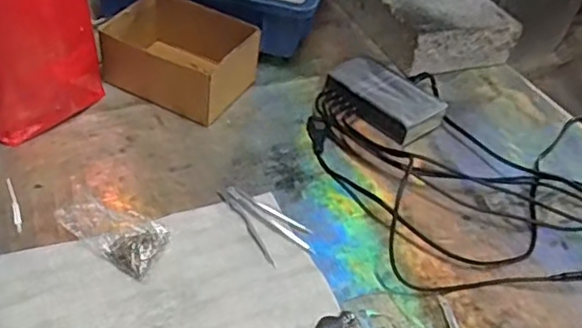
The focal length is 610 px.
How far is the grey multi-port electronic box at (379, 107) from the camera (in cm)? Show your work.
Edges: (334, 68), (432, 130)
Real size ≈ 13.6 cm
Apparent size = √((432 - 334)² + (130 - 68)²) = 116 px
Depth = focal length · real size / apparent size = 610 · 13.6 / 116 = 71.5 cm
